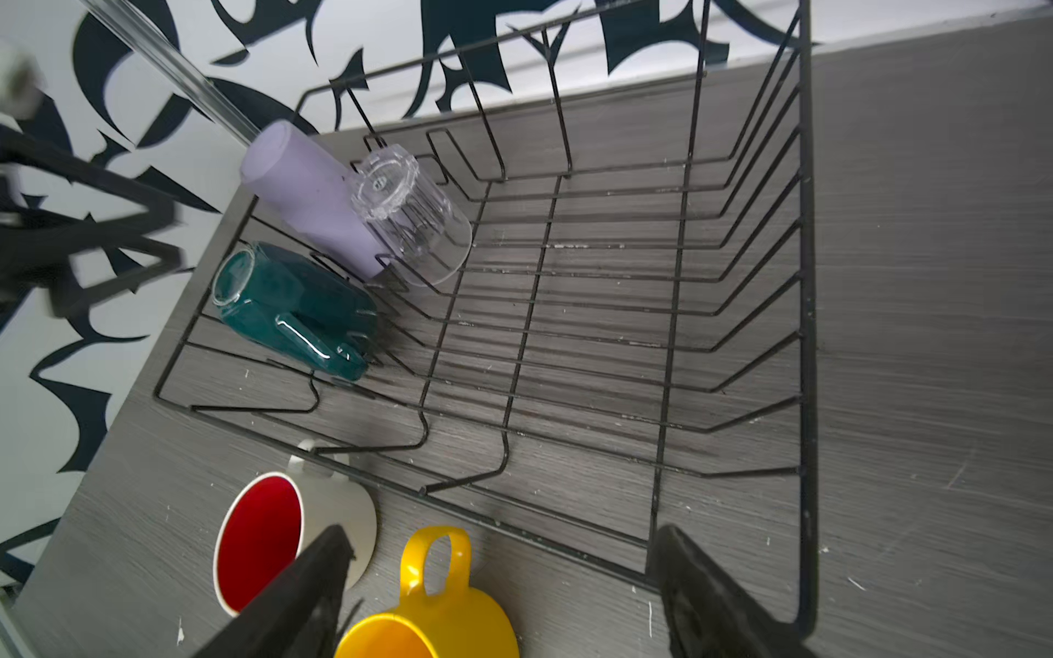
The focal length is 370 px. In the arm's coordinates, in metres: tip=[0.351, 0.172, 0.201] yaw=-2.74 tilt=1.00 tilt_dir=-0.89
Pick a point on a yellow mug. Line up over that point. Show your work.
Yellow mug: pixel (451, 624)
Where the gripper would land: (568, 537)
Offset right in the image: about -0.077 m
Offset up in the image: about -0.039 m
Image right, in the arm's axes = (cos(yaw), sin(yaw)) = (cos(-2.74), sin(-2.74)) = (-0.920, -0.391)
Image up, in the arm's axes = (-sin(yaw), cos(yaw)) = (0.391, -0.920)
Move = offset right * image right + offset up * image up = -0.077 * (-0.920, -0.391) + (-0.039) * (0.391, -0.920) = (0.056, 0.066) m
Target = tip + move = (0.351, 0.172) + (0.056, 0.066) = (0.407, 0.238) m
Length of the move = sqrt(0.056^2 + 0.066^2) = 0.087 m
Lined up before the move (within 0.02 m)? 0.087 >= 0.02, so no
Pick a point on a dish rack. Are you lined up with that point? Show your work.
Dish rack: pixel (612, 341)
Where the gripper would land: (568, 537)
Offset right in the image: about 0.022 m
Offset up in the image: about 0.118 m
Image right, in the arm's axes = (cos(yaw), sin(yaw)) = (cos(-2.74), sin(-2.74)) = (-0.920, -0.391)
Image up, in the arm's axes = (-sin(yaw), cos(yaw)) = (0.391, -0.920)
Move = offset right * image right + offset up * image up = 0.022 * (-0.920, -0.391) + 0.118 * (0.391, -0.920) = (0.026, -0.117) m
Target = tip + move = (0.351, 0.172) + (0.026, -0.117) = (0.377, 0.055) m
Length of the move = sqrt(0.026^2 + (-0.117)^2) = 0.120 m
Lined up (within 0.02 m)? 0.120 >= 0.02, so no
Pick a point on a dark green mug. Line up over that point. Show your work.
Dark green mug: pixel (279, 298)
Where the gripper would land: (568, 537)
Offset right in the image: about -0.206 m
Offset up in the image: about 0.154 m
Image right, in the arm's axes = (cos(yaw), sin(yaw)) = (cos(-2.74), sin(-2.74)) = (-0.920, -0.391)
Image up, in the arm's axes = (-sin(yaw), cos(yaw)) = (0.391, -0.920)
Move = offset right * image right + offset up * image up = -0.206 * (-0.920, -0.391) + 0.154 * (0.391, -0.920) = (0.250, -0.061) m
Target = tip + move = (0.351, 0.172) + (0.250, -0.061) = (0.601, 0.111) m
Length of the move = sqrt(0.250^2 + (-0.061)^2) = 0.257 m
Lined up before the move (within 0.02 m)? 0.257 >= 0.02, so no
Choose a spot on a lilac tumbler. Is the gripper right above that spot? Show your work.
Lilac tumbler: pixel (290, 170)
Where the gripper would land: (568, 537)
Offset right in the image: about -0.193 m
Offset up in the image: about 0.248 m
Image right, in the arm's axes = (cos(yaw), sin(yaw)) = (cos(-2.74), sin(-2.74)) = (-0.920, -0.391)
Image up, in the arm's axes = (-sin(yaw), cos(yaw)) = (0.391, -0.920)
Move = offset right * image right + offset up * image up = -0.193 * (-0.920, -0.391) + 0.248 * (0.391, -0.920) = (0.275, -0.153) m
Target = tip + move = (0.351, 0.172) + (0.275, -0.153) = (0.626, 0.019) m
Length of the move = sqrt(0.275^2 + (-0.153)^2) = 0.315 m
Lined up (within 0.02 m)? 0.315 >= 0.02, so no
